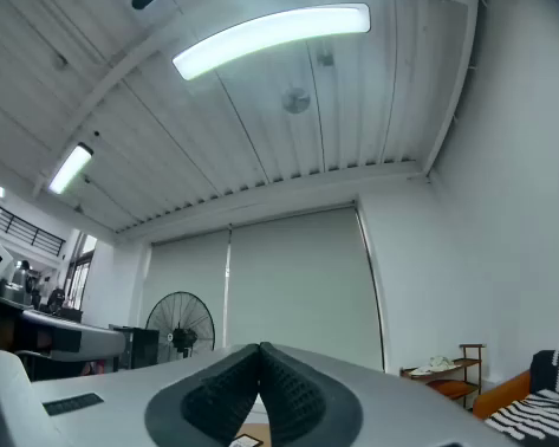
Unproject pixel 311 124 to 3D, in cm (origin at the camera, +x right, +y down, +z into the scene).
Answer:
(37.5, -112.8, 196.3)

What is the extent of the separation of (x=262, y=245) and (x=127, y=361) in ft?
8.11

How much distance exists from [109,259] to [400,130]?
6155 mm

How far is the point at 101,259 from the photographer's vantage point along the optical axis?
10.920 feet

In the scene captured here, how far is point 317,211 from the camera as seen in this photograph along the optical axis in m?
2.65

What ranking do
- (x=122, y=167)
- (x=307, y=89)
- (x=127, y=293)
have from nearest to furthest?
(x=307, y=89) → (x=122, y=167) → (x=127, y=293)

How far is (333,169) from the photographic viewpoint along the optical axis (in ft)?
8.36

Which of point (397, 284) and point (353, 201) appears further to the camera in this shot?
point (353, 201)

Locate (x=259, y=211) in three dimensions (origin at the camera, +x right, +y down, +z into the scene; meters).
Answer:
(-0.303, -0.193, 2.724)

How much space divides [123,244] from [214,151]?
11.017 feet

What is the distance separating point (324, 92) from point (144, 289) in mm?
4137

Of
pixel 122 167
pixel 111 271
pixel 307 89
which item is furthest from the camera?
pixel 111 271

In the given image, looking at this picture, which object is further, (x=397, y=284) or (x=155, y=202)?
(x=155, y=202)

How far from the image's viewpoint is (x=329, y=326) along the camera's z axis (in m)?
1.81

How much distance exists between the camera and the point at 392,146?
219.3 centimetres

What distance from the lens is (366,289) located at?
6.341 feet

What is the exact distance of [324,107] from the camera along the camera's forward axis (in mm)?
1785

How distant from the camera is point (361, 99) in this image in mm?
1711

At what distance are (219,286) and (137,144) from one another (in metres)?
2.24

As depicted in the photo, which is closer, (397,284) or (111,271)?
(397,284)

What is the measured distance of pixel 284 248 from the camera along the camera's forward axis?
97.08 inches

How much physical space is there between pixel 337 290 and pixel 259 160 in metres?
1.92

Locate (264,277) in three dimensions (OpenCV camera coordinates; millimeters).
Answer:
(-201, 724, 2318)
